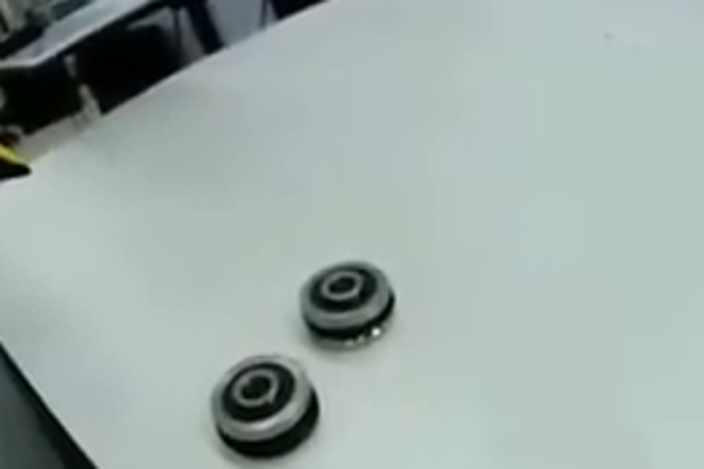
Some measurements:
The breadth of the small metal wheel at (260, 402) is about 0.042 meters.
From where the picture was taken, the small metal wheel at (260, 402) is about 0.219 meters away.
